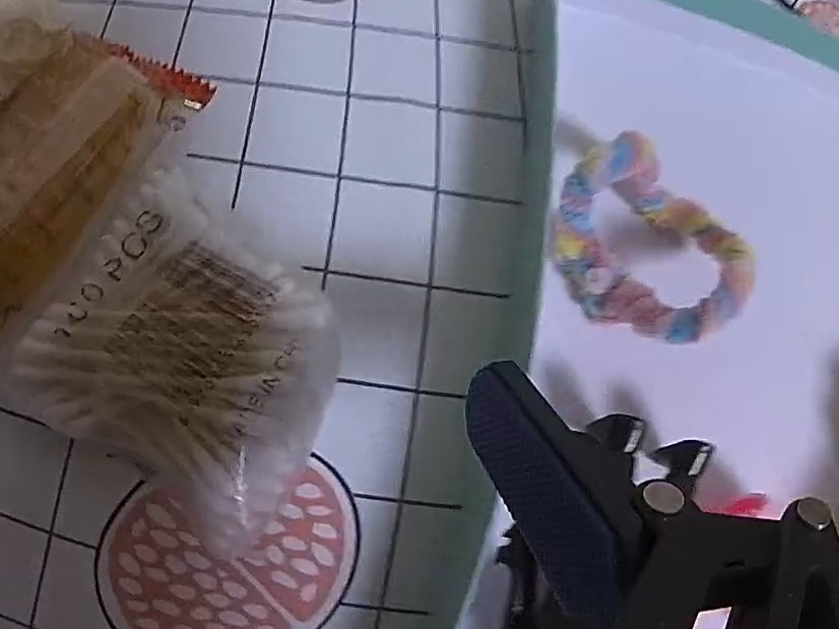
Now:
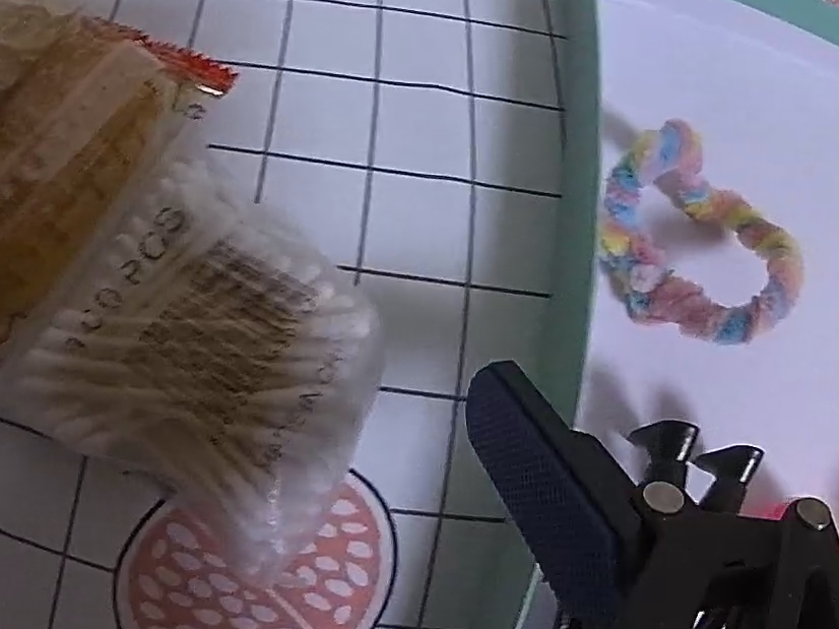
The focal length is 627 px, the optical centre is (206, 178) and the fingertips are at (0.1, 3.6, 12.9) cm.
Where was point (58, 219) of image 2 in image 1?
[48, 222]
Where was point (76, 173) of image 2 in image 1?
[66, 179]
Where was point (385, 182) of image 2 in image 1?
[353, 189]
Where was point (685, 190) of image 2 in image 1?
[641, 198]
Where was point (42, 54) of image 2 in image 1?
[36, 67]
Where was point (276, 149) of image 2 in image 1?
[251, 159]
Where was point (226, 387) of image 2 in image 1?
[195, 373]
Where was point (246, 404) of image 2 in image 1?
[213, 388]
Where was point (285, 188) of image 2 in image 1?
[259, 194]
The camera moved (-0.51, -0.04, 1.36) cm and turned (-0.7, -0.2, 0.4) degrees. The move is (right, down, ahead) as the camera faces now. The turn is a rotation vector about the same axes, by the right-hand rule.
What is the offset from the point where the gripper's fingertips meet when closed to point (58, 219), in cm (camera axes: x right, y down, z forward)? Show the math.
Same point in image 1: (48, 222)
Lens distortion: small
Corrected for the turn = (48, 222) rotated by (0.7, 0.2, -0.4) degrees = (51, 215)
Parallax in x = 51 - 58 = -7 px, too small to triangulate
Estimated depth: about 15.2 cm
Right of the camera = (x - centre x) * depth / focal length = (58 - 206) * 15.2 / 627 = -3.6 cm
Down from the camera = (y - centre y) * depth / focal length = (219 - 178) * 15.2 / 627 = 1.0 cm
Offset = (right, down, depth) - fingertips = (-3.6, 1.0, 15.2) - (0.1, 3.6, 12.9) = (-3.7, -2.6, 2.3) cm
Between the fingers? no
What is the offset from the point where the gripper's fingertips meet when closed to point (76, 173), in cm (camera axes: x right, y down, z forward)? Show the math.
Same point in image 1: (66, 179)
Lens distortion: small
Corrected for the turn = (66, 179) rotated by (0.7, 0.2, -0.4) degrees = (68, 172)
Parallax in x = 68 - 76 = -8 px, too small to triangulate
Estimated depth: about 15.4 cm
Right of the camera = (x - centre x) * depth / focal length = (76 - 206) * 15.4 / 627 = -3.2 cm
Down from the camera = (y - centre y) * depth / focal length = (173 - 178) * 15.4 / 627 = -0.1 cm
Offset = (right, down, depth) - fingertips = (-3.2, -0.1, 15.4) - (0.1, 3.6, 12.9) = (-3.3, -3.7, 2.5) cm
Between the fingers? no
